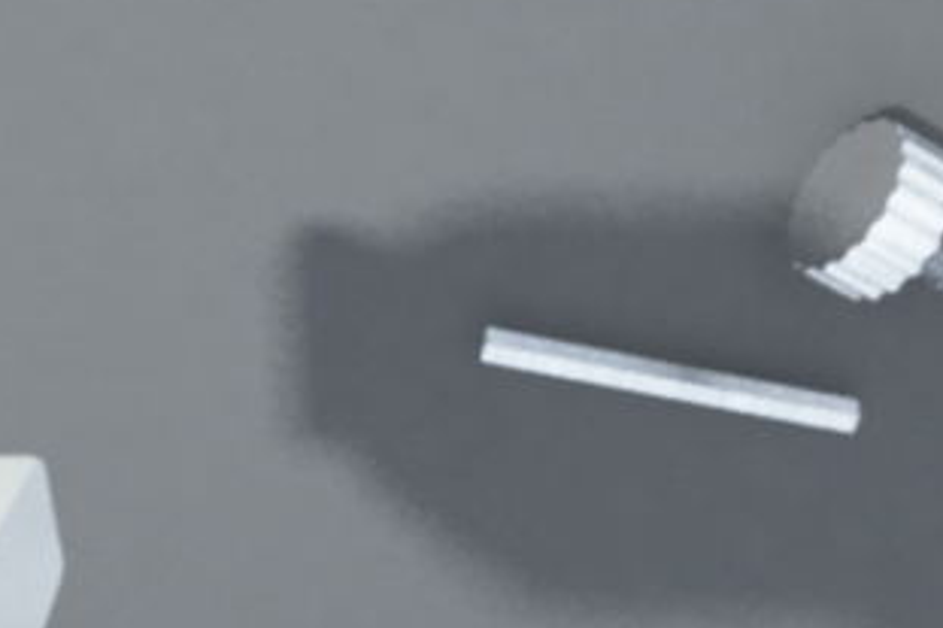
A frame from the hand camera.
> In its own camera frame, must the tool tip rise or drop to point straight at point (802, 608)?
down
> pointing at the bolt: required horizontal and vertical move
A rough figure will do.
6 cm right, then 1 cm up
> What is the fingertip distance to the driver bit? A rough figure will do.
10 cm
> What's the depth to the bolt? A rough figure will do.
19 cm
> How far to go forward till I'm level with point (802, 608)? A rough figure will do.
9 cm
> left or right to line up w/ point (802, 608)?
right
